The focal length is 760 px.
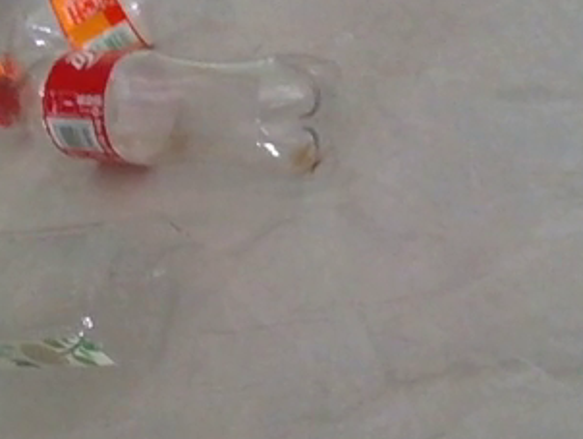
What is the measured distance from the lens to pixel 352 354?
0.331 meters

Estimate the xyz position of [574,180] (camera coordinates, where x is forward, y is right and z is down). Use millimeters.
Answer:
(351, 127, -17)

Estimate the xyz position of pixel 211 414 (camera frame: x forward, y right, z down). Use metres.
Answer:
(0.335, -0.036, 0.088)

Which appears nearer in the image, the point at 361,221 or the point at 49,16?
the point at 361,221

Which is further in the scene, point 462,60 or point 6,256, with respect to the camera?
point 462,60

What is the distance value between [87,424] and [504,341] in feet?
0.642

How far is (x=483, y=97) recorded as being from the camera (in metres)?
0.399

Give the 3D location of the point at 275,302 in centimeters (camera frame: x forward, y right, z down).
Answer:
(36.1, -0.8, 4.0)

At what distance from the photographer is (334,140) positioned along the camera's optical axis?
1.359ft

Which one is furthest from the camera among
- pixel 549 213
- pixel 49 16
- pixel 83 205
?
pixel 49 16

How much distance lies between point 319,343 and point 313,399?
0.090 feet

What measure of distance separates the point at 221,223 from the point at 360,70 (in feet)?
0.392

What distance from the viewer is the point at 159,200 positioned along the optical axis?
0.430 meters

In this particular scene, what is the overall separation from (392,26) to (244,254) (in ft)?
0.546

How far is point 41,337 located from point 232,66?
0.162m

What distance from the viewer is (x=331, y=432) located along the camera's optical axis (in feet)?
1.023

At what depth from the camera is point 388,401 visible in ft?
1.025

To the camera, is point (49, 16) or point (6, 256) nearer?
point (6, 256)

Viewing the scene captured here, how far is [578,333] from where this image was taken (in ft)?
1.004

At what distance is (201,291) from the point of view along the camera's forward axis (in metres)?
0.380

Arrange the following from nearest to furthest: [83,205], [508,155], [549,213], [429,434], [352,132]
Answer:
1. [429,434]
2. [549,213]
3. [508,155]
4. [352,132]
5. [83,205]

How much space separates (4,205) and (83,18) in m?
0.126

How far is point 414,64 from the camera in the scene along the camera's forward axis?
1.412ft
